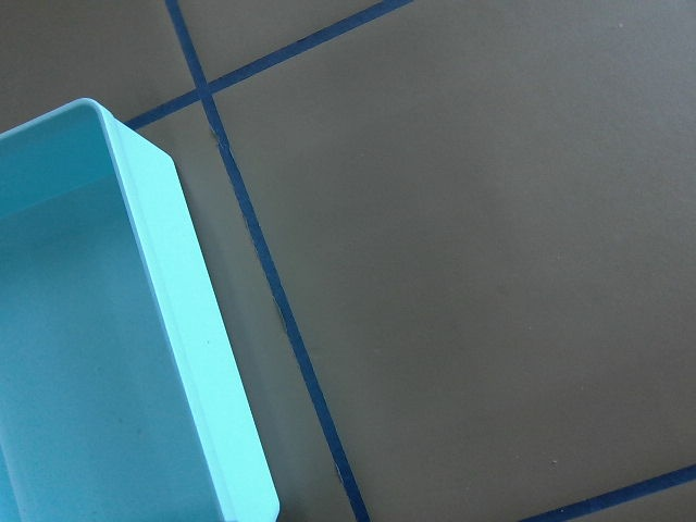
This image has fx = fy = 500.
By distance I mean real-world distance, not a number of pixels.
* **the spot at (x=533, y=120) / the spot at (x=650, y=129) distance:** 8.2 centimetres.
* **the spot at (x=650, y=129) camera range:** 36.0 centimetres.
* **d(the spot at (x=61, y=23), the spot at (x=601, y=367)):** 52.0 centimetres.
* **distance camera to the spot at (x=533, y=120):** 37.3 centimetres.
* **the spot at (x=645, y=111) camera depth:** 36.1 centimetres.
